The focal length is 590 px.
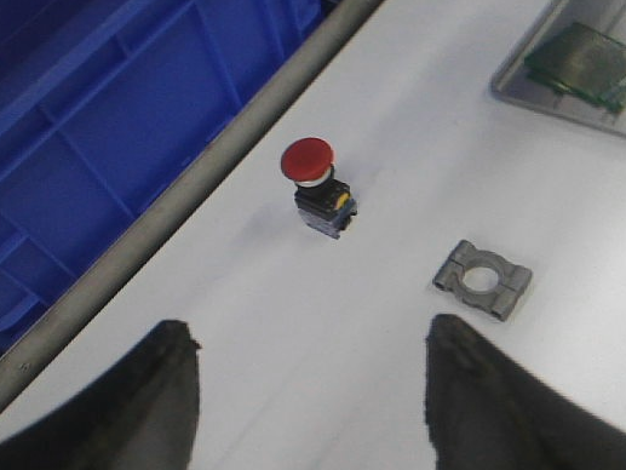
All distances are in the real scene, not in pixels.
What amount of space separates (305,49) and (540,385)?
19.86 inches

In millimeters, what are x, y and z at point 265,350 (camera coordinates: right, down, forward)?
(-34, 82, 423)

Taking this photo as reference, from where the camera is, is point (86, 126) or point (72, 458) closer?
point (72, 458)

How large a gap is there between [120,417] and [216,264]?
398 millimetres

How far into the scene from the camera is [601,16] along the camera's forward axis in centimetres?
51.5

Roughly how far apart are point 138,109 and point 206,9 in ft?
0.298

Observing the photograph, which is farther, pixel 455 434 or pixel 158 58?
pixel 158 58

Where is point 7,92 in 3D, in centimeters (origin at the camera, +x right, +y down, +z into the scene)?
(-30.4, -14.2, 58.7)

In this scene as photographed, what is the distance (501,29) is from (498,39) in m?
0.013

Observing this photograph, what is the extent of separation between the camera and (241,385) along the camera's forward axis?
1.354 ft

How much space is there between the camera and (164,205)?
1.621 ft

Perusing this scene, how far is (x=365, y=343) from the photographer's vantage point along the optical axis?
406mm

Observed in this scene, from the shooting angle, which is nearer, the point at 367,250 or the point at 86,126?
the point at 86,126

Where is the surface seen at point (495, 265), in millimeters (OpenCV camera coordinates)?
(122, 20, 400)

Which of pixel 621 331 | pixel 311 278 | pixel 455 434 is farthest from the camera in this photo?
pixel 311 278

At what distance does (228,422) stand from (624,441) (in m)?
0.352

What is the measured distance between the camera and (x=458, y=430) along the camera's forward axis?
0.334 feet

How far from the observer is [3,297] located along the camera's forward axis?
42.4 centimetres

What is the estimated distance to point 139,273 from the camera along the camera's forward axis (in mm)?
494

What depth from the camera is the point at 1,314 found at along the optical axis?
0.433 meters

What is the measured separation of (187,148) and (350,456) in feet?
0.921

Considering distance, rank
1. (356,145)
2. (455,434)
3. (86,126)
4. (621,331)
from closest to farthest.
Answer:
(455,434) → (621,331) → (86,126) → (356,145)

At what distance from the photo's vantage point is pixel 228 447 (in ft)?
1.282
